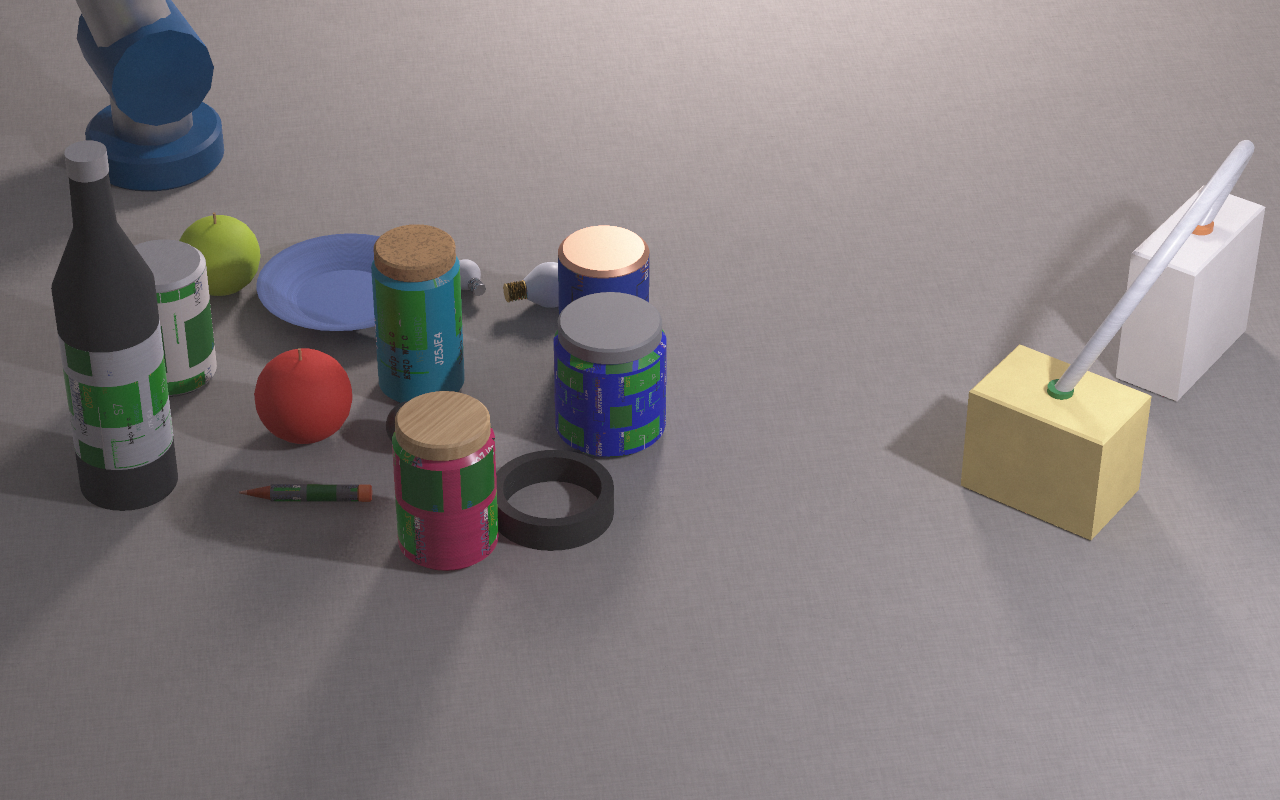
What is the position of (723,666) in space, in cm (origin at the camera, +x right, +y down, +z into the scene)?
(6.0, 19.2, 204.9)

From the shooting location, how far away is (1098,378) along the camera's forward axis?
2.173 meters

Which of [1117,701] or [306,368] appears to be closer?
[1117,701]

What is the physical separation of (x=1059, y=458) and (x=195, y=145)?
87.4 centimetres

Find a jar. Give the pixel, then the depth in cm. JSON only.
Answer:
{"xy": [417, 312], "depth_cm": 223.9}

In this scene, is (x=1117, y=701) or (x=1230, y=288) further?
(x=1230, y=288)

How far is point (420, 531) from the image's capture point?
6.922 ft

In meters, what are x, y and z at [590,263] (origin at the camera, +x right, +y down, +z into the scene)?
(-0.040, -0.109, 2.272)

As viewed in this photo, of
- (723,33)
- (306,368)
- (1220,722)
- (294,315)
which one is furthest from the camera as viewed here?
(723,33)

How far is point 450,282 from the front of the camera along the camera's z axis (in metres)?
2.240

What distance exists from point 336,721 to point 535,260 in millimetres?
599

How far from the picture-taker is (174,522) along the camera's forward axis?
218.0 cm

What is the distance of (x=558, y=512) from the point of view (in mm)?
2191

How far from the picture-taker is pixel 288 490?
7.195ft

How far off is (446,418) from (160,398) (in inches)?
9.17

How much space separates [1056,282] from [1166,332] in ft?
0.615

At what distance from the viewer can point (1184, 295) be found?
88.52 inches

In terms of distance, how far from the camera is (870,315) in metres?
2.407
